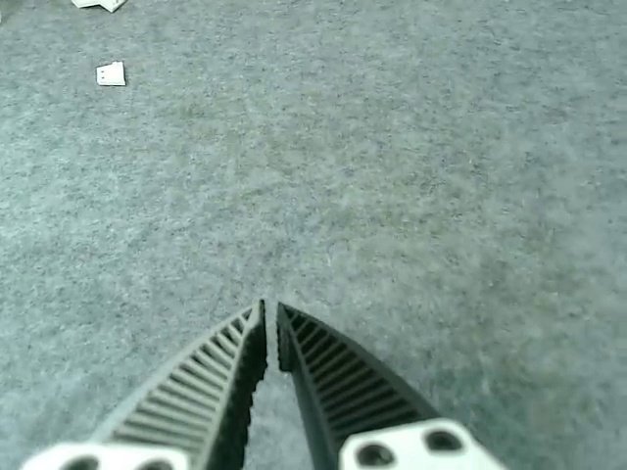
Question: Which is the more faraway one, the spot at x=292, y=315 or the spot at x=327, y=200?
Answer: spot at x=327, y=200

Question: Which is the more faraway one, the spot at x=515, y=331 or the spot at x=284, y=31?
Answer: spot at x=284, y=31

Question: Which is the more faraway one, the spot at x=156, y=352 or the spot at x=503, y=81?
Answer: spot at x=503, y=81

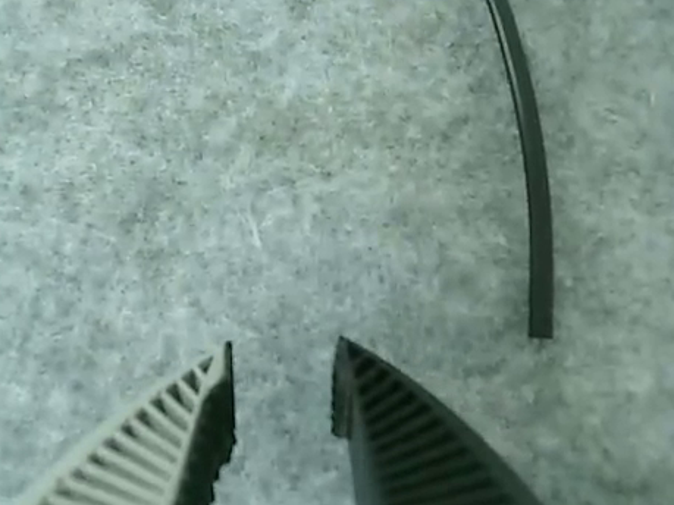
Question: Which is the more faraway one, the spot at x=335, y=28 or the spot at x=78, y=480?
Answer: spot at x=335, y=28

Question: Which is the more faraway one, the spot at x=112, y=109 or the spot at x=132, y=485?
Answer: spot at x=112, y=109

